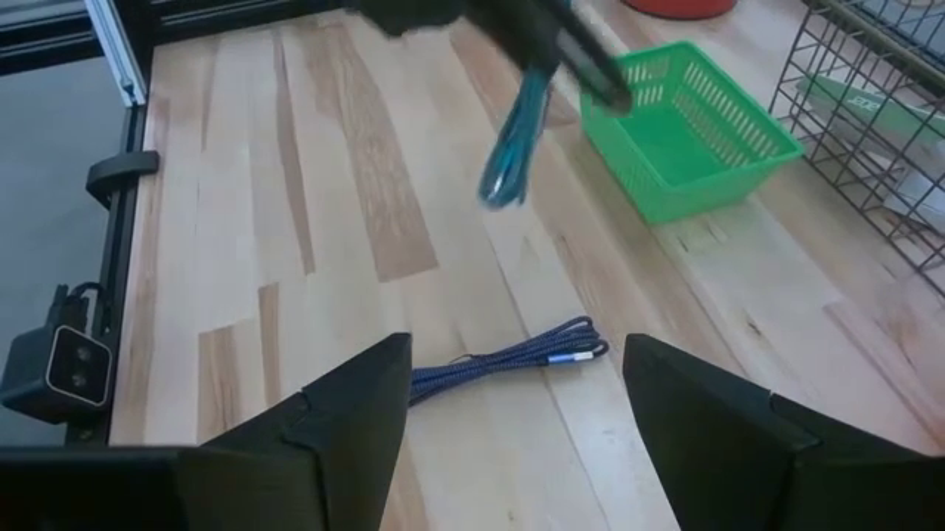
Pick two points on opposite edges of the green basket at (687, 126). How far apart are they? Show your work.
Actual size ≈ 15.4 cm
Edges: (627, 54), (735, 200)
Size in pixels = √((735 − 627)² + (200 − 54)²) = 182 px
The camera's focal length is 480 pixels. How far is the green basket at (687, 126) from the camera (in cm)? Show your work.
Distance from the camera = focal length × actual size ÷ size in pixels = 480 × 15.4 ÷ 182 = 40.6 cm
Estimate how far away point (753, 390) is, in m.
0.076
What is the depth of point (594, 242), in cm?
36.8
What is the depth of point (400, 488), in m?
0.276
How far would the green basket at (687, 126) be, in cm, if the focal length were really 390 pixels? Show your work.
Distance from the camera = focal length × actual size ÷ size in pixels = 390 × 15.4 ÷ 182 = 33.0 cm
